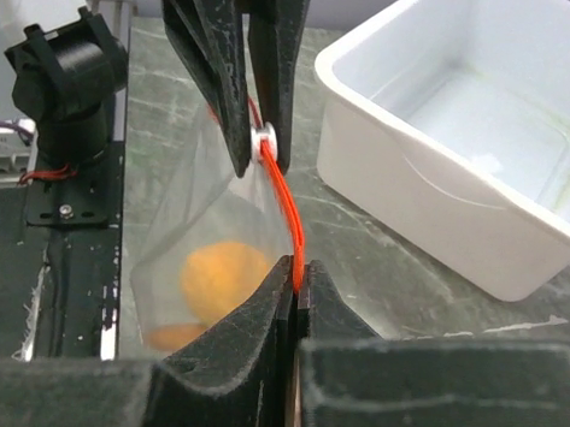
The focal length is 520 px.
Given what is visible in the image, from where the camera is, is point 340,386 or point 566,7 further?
point 566,7

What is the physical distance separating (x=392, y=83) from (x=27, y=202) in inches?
16.81

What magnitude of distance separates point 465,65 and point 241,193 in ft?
2.175

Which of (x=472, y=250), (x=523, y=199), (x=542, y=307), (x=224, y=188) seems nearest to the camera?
(x=224, y=188)

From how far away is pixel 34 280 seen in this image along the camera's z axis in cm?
44.9

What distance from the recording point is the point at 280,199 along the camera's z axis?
18.8 cm

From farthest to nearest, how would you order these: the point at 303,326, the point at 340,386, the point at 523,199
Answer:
the point at 523,199 → the point at 303,326 → the point at 340,386

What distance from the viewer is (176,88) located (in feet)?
2.101

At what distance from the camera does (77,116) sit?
47.7 cm

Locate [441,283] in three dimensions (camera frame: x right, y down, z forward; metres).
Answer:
(0.158, 0.070, 0.517)

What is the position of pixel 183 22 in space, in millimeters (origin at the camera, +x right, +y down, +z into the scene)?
(-39, -75, 205)

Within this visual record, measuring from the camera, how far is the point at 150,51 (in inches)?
26.69

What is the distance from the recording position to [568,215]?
1.950 feet

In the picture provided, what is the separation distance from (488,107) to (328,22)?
276 millimetres

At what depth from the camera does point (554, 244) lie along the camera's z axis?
1.354ft

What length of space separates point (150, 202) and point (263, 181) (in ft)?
1.141

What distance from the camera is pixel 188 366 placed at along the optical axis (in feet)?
0.247

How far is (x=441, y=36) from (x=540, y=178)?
239 millimetres

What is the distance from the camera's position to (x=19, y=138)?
544 mm

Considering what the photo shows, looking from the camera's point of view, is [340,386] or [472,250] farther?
[472,250]

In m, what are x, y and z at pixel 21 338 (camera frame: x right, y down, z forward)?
(-0.203, 0.097, 0.418)

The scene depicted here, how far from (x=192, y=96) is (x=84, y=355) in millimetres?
332

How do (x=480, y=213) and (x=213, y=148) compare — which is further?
(x=480, y=213)
